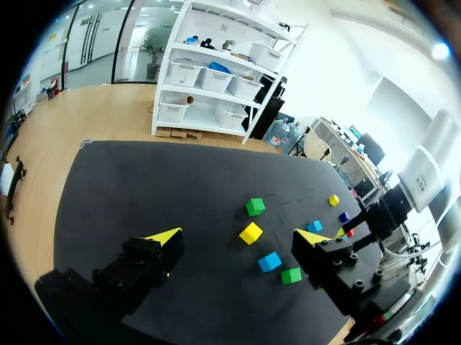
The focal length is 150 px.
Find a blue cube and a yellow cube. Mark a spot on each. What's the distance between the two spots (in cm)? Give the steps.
Blue cube: at (271, 261), depth ~ 25.1 cm
Yellow cube: at (252, 231), depth ~ 28.2 cm
Offset across the image ~ 6.5 cm
Depth offset = 28.2 - 25.1 = 3.1 cm
Straight-line distance = sqrt(offset across the image**2 + depth offset**2) = sqrt(6.5**2 + 3.1**2) = 7.2 cm
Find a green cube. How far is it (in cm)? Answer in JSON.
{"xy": [255, 206], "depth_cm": 32.9}
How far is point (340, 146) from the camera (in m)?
2.588
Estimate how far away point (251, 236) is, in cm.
27.5
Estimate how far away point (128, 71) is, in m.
1.832
